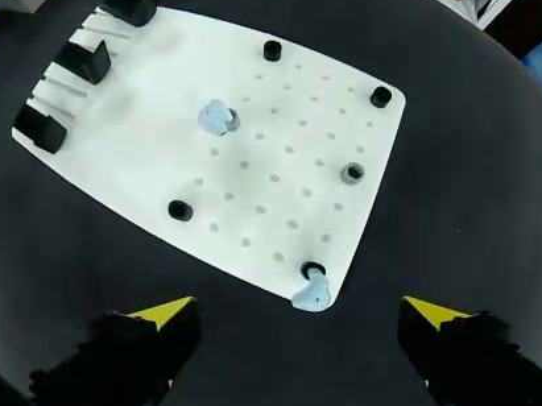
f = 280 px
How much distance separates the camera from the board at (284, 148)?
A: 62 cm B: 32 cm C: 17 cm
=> C
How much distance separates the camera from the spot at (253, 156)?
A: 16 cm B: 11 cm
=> A
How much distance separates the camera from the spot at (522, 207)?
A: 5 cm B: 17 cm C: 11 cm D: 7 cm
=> B
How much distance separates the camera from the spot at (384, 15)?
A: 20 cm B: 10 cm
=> A
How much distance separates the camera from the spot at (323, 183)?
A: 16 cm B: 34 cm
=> A
